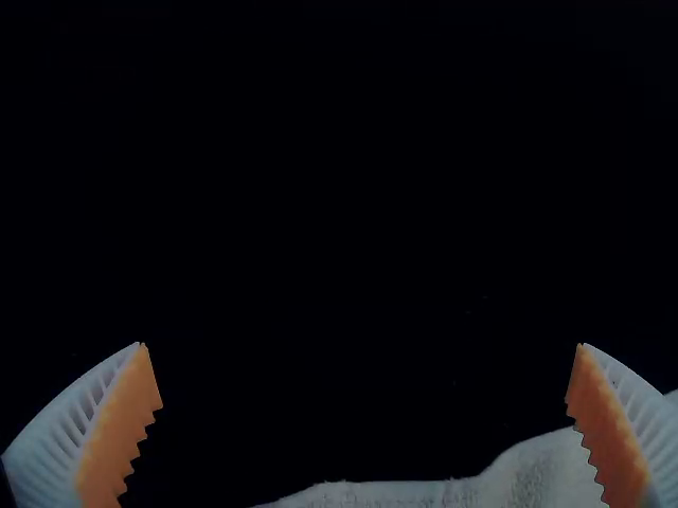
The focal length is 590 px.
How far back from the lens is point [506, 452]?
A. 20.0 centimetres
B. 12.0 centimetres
A.
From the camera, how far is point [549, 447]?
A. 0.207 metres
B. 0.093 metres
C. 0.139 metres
A.
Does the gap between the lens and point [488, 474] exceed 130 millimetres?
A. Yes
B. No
A.
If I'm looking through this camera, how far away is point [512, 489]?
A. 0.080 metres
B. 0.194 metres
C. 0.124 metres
B.
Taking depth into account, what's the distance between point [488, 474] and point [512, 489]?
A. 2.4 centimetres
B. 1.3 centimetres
B.
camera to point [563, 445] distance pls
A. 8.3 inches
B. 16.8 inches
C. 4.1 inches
A.
